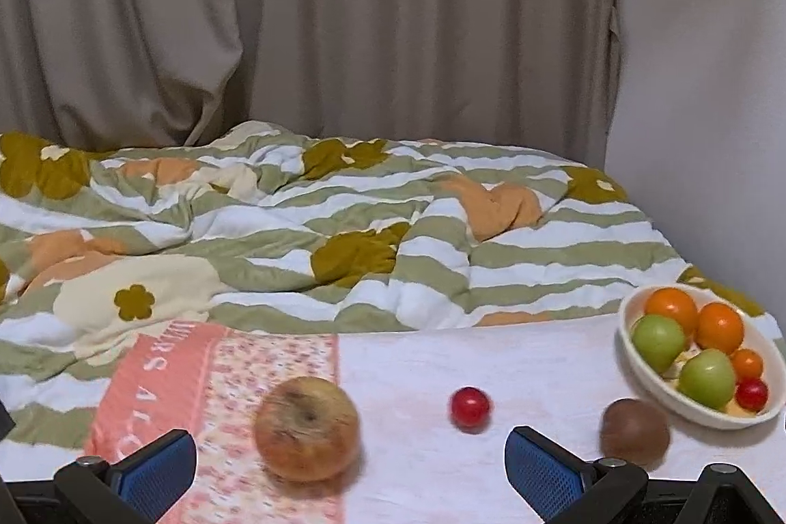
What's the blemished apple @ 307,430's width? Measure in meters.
About 0.069 m.
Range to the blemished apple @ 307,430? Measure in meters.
Approximately 0.311 m.
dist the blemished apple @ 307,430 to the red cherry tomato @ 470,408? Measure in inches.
5.1 in
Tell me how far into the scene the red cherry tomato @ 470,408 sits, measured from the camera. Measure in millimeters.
About 369 mm.
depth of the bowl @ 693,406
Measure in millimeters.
340 mm or so.
